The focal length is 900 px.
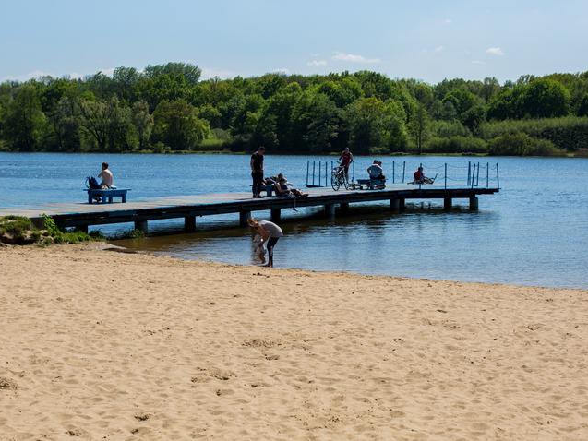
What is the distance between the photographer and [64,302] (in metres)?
12.0

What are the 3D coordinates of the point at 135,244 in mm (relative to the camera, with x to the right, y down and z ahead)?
(-4289, 636, 24173)

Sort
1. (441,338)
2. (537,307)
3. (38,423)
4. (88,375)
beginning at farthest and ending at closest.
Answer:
1. (537,307)
2. (441,338)
3. (88,375)
4. (38,423)

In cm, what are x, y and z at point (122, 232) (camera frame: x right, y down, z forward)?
(-513, 35, 2675)

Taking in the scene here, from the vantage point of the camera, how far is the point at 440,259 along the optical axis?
72.7 ft

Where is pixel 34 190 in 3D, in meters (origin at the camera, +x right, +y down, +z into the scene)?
(-14.56, -1.68, 50.16)

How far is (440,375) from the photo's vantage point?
30.0 feet

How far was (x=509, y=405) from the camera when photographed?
324 inches

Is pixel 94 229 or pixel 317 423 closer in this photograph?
pixel 317 423

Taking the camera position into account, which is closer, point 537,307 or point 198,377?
point 198,377

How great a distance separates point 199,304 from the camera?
12240 millimetres

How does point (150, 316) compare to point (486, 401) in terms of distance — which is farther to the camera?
point (150, 316)

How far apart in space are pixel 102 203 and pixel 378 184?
541 inches

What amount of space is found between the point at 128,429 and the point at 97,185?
2049cm

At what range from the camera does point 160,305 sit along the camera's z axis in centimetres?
1209

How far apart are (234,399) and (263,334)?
241 cm

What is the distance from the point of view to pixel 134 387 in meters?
8.41

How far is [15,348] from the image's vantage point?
9.49 m

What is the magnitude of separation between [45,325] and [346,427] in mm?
4597

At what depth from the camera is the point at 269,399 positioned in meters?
8.22

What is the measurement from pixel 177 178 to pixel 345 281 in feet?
174

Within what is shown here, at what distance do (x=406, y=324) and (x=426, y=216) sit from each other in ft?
82.1

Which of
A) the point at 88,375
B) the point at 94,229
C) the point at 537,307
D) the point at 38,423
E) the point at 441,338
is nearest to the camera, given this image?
the point at 38,423
